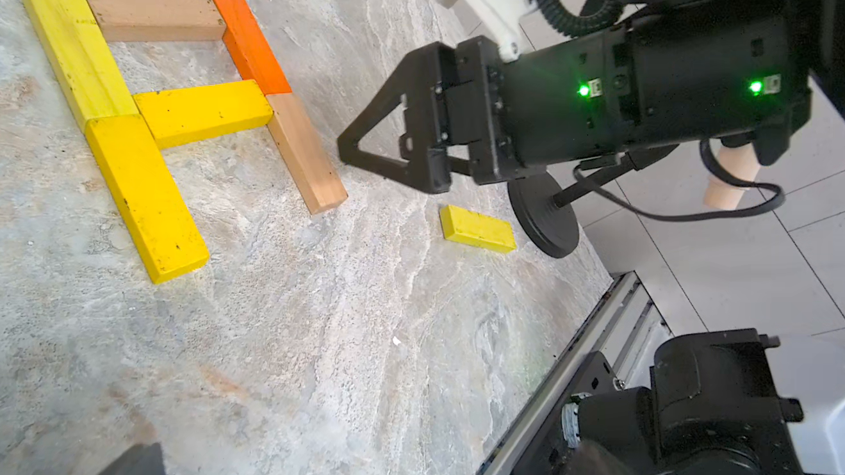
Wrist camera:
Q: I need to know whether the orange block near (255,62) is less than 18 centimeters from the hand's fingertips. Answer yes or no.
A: no
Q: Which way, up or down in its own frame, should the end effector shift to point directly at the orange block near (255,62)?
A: up
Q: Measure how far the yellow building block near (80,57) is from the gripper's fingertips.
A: approx 25.7 centimeters
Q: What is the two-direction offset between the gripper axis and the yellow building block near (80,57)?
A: 16.1 centimeters left, then 5.2 centimeters up
